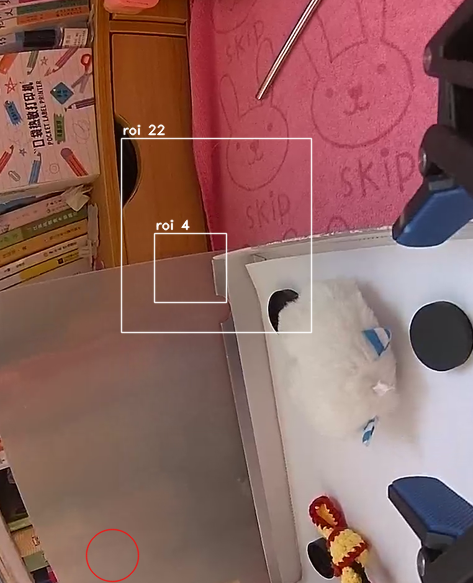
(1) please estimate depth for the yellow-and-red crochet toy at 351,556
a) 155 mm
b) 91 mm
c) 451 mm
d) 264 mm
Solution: d
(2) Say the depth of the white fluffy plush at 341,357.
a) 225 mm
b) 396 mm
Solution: a
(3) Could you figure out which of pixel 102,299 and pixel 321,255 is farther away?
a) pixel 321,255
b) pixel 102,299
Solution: b
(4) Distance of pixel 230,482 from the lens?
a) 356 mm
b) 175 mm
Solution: a
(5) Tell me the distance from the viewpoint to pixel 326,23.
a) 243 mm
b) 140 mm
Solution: a
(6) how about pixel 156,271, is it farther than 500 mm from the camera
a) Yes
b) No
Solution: b
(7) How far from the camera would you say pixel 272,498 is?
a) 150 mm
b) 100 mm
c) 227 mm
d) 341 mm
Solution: d
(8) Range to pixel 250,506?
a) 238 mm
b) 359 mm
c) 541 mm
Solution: b
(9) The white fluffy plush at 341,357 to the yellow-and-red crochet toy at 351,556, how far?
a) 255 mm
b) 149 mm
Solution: b
